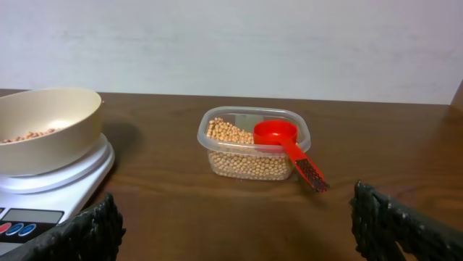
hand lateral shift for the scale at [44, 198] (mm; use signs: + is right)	-229
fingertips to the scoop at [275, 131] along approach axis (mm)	259
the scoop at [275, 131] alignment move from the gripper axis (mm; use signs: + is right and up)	71, -84
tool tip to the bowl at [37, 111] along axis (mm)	277
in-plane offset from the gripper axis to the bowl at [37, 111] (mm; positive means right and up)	-309, -57
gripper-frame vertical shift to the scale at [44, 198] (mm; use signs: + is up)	-126
